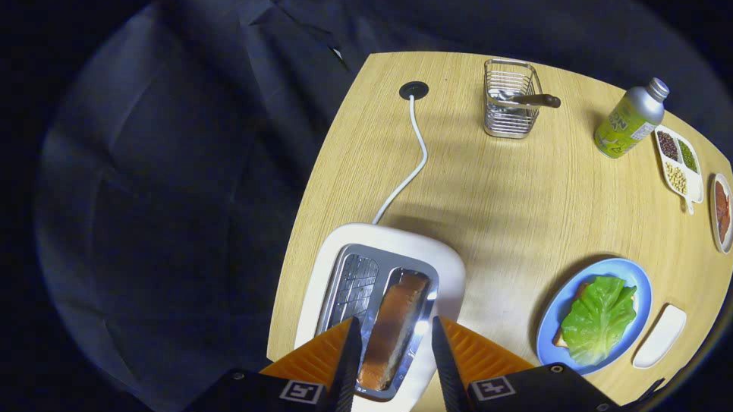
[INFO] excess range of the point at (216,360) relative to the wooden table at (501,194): 0.150 m.
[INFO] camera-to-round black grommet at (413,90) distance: 0.430 m.
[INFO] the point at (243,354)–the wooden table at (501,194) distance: 0.813 m.
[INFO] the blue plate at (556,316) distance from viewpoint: 0.224 m.
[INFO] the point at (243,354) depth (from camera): 0.551 m.
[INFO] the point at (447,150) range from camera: 0.370 m.
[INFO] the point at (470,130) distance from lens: 0.364 m.
